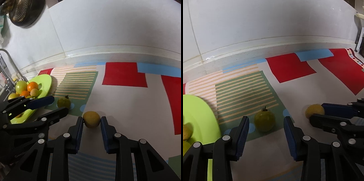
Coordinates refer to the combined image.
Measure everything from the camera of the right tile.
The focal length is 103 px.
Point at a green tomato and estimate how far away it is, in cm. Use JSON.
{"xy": [265, 121], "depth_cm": 12.2}
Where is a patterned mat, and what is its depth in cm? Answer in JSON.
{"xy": [300, 96], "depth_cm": 17.5}
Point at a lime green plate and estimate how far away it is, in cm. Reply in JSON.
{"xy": [189, 109], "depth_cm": 14.0}
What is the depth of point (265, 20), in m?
0.19
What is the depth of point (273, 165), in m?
0.10
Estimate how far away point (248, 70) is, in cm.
21.7
